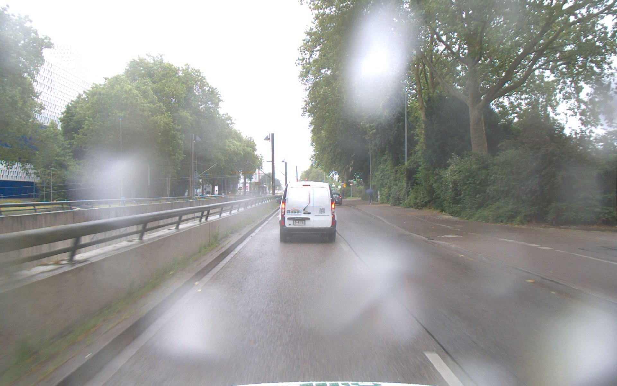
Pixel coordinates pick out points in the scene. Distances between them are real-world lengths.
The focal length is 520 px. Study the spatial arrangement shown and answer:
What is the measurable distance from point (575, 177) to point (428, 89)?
21360mm

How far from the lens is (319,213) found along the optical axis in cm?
1498

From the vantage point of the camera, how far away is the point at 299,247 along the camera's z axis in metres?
14.7

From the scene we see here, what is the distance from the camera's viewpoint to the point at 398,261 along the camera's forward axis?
11.6 m

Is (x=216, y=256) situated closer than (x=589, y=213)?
Yes

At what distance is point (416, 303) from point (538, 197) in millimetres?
16433

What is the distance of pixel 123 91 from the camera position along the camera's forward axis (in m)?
67.0

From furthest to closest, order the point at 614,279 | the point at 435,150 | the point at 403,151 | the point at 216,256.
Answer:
the point at 403,151
the point at 435,150
the point at 216,256
the point at 614,279

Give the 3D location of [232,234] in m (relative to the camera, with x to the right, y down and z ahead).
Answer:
(-2.53, 1.33, 16.24)

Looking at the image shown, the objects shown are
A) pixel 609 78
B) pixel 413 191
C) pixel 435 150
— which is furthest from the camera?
pixel 413 191

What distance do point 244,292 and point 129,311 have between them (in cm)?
240

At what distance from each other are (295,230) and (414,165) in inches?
1157

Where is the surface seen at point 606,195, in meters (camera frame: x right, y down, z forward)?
(10.88, 0.20, 19.27)

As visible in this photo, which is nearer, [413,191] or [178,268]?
[178,268]

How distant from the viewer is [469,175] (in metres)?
26.5

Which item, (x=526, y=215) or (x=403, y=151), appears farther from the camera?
(x=403, y=151)

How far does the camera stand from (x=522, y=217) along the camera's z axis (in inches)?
852

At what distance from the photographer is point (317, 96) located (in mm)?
66216

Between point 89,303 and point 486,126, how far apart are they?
91.3ft

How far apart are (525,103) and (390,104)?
54.5 feet

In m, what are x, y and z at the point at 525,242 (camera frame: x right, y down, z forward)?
(5.84, 1.39, 14.32)

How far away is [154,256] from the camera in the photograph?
7909 mm

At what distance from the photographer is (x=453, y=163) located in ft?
97.8
